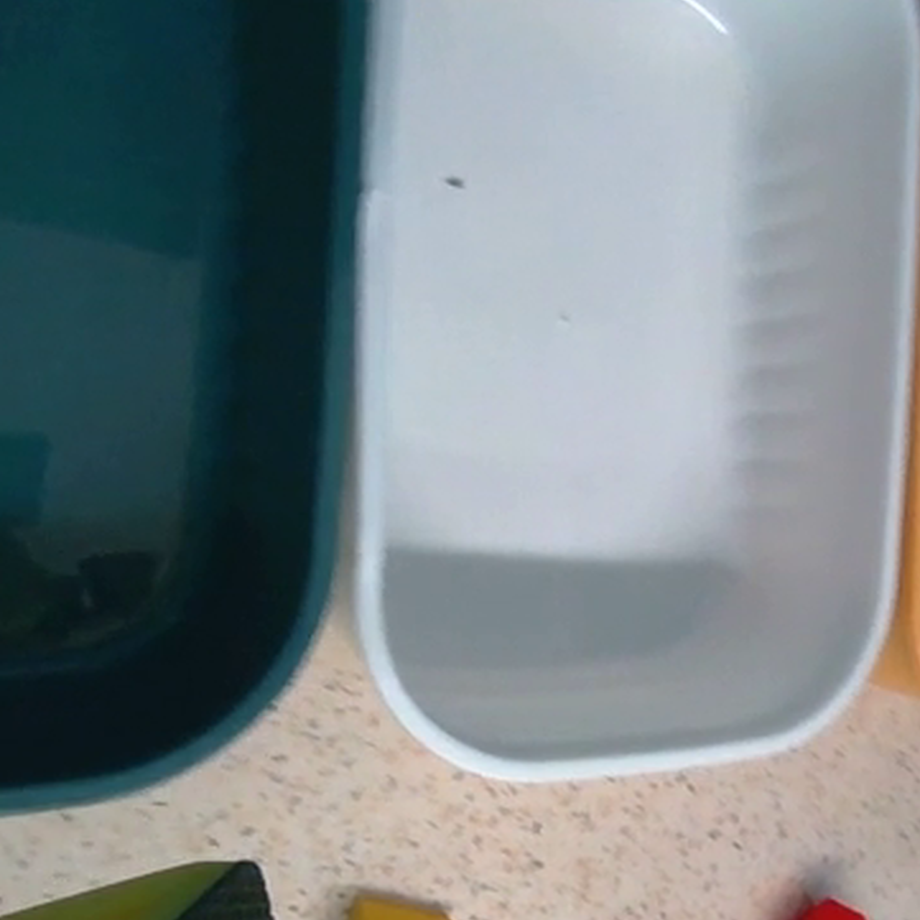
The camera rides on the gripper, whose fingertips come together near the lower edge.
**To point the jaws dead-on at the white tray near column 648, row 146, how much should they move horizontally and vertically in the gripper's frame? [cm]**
1.1cm to the right, then 4.5cm up.

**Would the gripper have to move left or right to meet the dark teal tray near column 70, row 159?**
Left.

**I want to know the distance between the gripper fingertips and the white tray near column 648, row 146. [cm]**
Approx. 27.4cm.

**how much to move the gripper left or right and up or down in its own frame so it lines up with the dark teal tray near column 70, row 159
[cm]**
12.8cm to the left, then 5.0cm up.

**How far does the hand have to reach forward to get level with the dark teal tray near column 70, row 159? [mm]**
Approx. 179mm.

